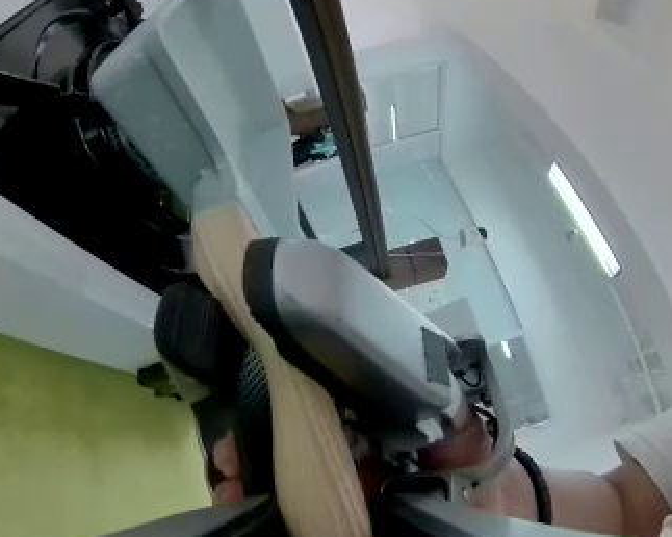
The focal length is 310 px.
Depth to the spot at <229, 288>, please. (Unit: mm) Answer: I'd say 91 mm.
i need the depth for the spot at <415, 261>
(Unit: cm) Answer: Its depth is about 135.2 cm.
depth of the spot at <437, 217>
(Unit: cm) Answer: Close to 375.8 cm.
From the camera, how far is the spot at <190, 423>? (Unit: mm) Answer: That's 231 mm.
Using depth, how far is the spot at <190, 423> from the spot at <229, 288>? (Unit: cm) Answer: Somewhere around 21.0 cm.
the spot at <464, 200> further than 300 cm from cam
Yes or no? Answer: yes
